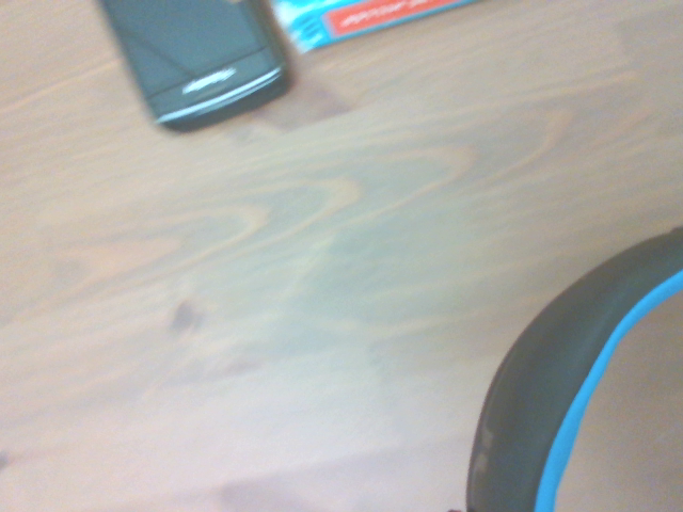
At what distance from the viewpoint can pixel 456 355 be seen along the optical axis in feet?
0.786

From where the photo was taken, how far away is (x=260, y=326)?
0.253 meters

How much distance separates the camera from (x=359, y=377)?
24.6cm

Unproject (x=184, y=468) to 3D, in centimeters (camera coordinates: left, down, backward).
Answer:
(6.3, 8.7, -26.0)

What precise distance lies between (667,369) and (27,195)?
0.839ft

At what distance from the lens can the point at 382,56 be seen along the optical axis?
0.241 meters

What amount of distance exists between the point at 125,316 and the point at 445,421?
0.133 metres

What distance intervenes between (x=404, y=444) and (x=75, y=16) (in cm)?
21.5

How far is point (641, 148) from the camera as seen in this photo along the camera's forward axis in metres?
0.225

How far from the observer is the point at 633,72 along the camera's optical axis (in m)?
0.225

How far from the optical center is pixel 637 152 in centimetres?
22.6

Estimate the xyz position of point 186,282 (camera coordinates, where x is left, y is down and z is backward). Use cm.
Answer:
(6.2, 1.3, -25.8)

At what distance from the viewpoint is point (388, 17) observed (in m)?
0.225

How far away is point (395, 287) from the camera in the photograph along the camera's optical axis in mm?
243

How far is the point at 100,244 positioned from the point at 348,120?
0.113 metres

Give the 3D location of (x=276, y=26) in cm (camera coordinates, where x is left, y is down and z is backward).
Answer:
(2.5, -8.5, -24.8)

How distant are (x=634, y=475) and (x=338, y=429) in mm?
106

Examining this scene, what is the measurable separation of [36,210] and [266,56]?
118 mm
